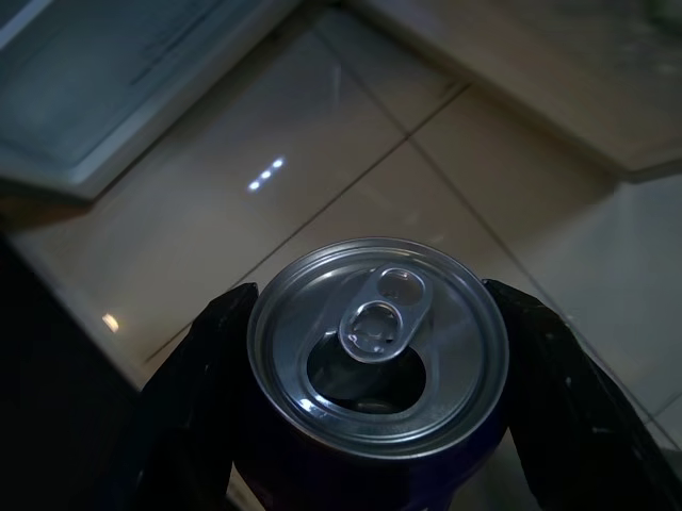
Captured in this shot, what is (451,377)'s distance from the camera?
0.08m

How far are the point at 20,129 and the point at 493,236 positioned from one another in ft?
2.17

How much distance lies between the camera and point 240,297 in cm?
8.9

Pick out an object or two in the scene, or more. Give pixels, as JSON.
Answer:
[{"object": "dark blue drink can", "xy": [378, 346]}]

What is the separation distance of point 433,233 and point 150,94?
46.8 cm

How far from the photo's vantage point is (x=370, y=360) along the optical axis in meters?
0.08

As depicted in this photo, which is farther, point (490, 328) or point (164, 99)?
point (164, 99)

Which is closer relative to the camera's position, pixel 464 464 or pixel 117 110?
pixel 464 464

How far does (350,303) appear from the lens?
85mm

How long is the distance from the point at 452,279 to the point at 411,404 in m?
0.03

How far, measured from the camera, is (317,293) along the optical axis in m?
0.09

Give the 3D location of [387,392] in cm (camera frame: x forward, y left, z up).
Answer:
(8.0, -0.8, -2.5)

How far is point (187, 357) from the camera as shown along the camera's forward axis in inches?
2.80

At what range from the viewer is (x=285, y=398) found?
0.239 feet

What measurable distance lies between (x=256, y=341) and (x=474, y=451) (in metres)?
0.04

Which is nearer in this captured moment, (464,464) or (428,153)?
(464,464)

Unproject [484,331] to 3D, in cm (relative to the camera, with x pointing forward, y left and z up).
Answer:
(8.3, -2.7, -1.5)

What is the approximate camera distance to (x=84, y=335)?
27.11 inches
